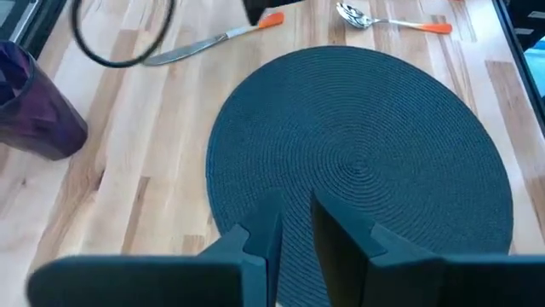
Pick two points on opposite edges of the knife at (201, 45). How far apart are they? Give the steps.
Real size ~ 22.8 cm
Endpoints: (146, 65), (284, 16)
Apparent size = sqrt((284 - 146)**2 + (65 - 16)**2) = 146 px
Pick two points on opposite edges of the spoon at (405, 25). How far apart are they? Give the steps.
Real size ~ 17.9 cm
Endpoints: (339, 13), (445, 33)
Apparent size = sqrt((445 - 339)**2 + (33 - 13)**2) = 108 px
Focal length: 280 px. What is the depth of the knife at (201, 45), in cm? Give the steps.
Distance from the camera = focal length * real size / apparent size = 280 * 22.8 / 146 = 43.7 cm
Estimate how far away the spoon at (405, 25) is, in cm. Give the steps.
Distance from the camera = focal length * real size / apparent size = 280 * 17.9 / 108 = 46.4 cm
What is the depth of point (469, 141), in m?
0.373
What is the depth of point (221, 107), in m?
0.375
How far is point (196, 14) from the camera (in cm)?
44.2
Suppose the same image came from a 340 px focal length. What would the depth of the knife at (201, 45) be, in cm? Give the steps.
Distance from the camera = focal length * real size / apparent size = 340 * 22.8 / 146 = 53.1 cm
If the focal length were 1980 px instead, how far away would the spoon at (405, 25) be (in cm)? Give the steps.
Distance from the camera = focal length * real size / apparent size = 1980 * 17.9 / 108 = 328.2 cm
